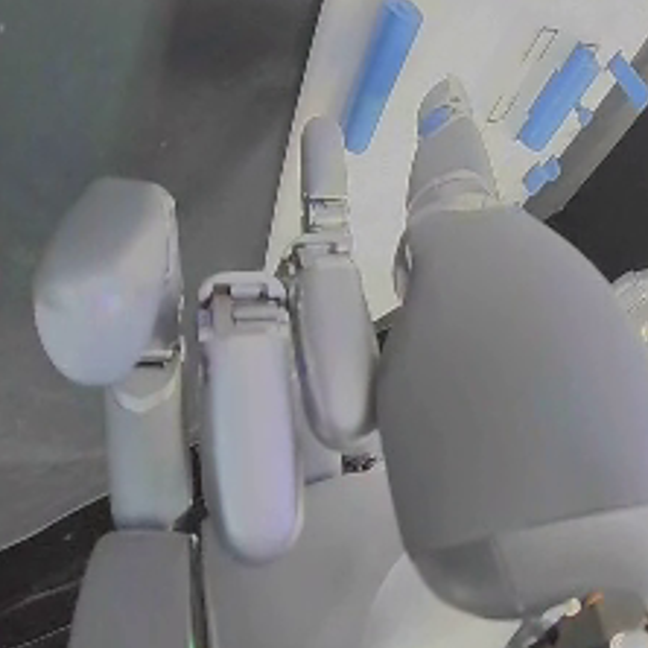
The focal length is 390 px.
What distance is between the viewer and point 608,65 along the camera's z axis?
230mm

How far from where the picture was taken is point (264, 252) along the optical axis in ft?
0.656

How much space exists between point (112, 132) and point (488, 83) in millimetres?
171

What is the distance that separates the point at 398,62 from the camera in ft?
0.370

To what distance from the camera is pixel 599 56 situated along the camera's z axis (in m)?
0.224

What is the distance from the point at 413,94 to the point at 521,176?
22.0cm

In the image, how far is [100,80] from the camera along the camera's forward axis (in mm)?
86

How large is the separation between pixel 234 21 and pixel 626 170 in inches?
34.68

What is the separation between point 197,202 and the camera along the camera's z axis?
0.143 metres

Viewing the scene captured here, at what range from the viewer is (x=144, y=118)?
103mm

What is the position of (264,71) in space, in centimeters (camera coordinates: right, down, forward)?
(-2.1, -6.2, 11.3)

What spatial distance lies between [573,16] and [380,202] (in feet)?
0.490

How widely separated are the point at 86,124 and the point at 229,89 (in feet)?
0.142

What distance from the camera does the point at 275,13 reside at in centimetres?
9.8

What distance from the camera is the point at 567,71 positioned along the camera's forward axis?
0.167 meters

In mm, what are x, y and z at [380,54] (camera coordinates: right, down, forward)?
(16, -67, 110)

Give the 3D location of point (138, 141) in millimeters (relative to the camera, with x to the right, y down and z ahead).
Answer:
(-57, -41, 108)

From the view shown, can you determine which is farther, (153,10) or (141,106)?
(141,106)

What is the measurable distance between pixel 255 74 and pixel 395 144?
0.092m
